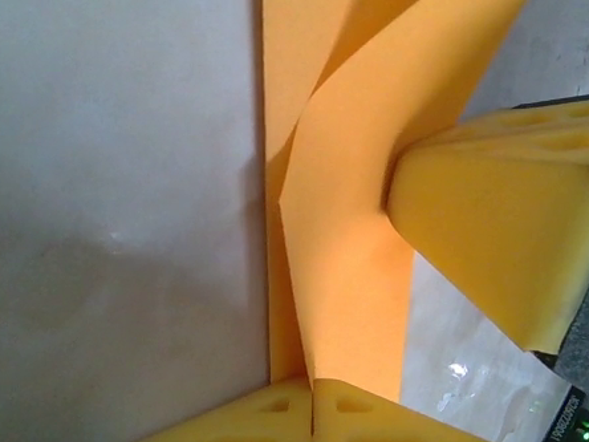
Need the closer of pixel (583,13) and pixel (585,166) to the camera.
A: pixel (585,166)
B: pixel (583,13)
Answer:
A
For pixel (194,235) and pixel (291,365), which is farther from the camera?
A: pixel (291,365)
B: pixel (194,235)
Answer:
A
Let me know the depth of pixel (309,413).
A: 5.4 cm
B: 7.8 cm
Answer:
B
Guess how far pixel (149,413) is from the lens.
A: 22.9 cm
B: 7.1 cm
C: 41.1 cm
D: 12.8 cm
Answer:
B
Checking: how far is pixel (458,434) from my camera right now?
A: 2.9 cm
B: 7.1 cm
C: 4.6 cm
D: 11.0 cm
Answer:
B
